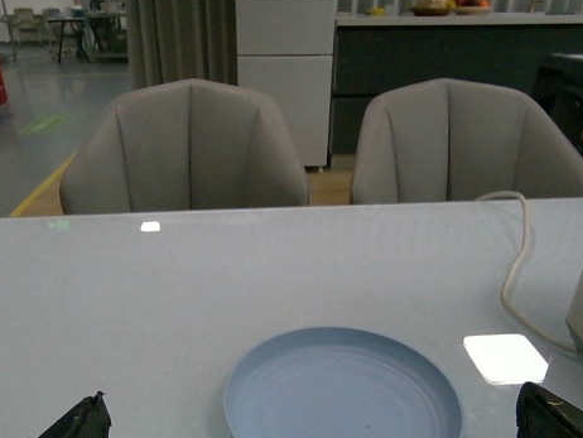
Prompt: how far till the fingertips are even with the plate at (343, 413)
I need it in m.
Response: 0.243 meters

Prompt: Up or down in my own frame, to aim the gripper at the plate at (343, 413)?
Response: down

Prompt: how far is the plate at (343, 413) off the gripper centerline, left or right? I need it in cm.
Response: 7.0 centimeters to the right

